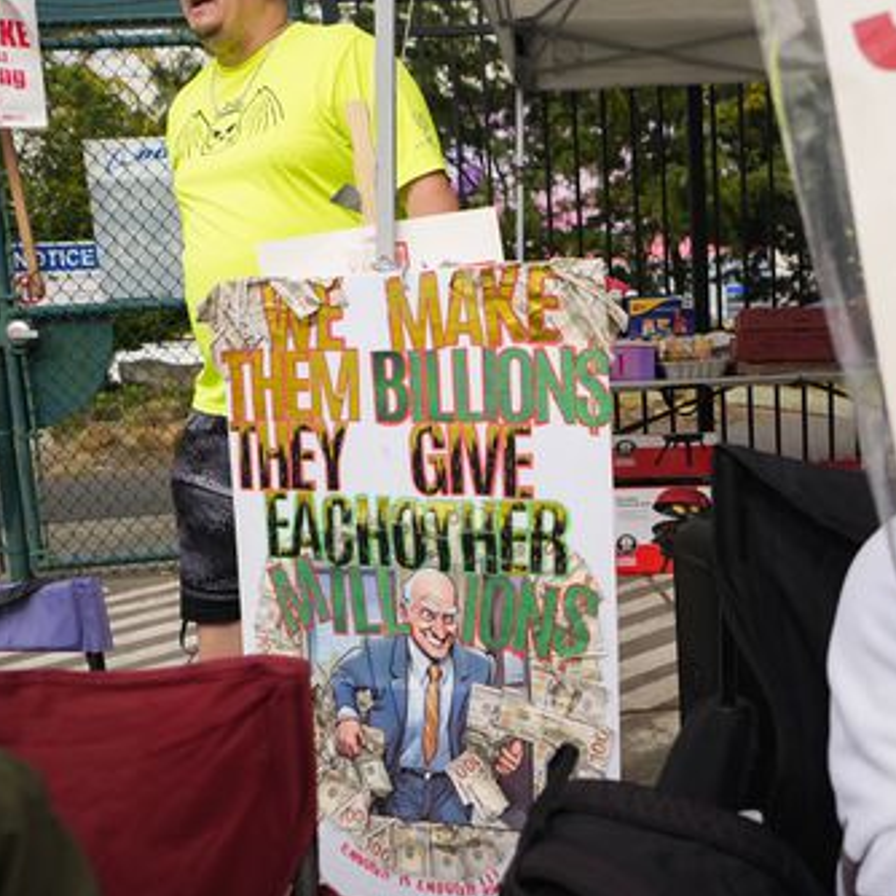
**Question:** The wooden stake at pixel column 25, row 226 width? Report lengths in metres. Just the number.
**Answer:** 0.05

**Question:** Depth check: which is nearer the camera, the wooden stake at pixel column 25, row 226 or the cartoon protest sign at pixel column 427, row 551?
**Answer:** cartoon protest sign

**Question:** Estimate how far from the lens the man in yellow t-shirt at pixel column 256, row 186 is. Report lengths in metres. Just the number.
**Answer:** 2.50

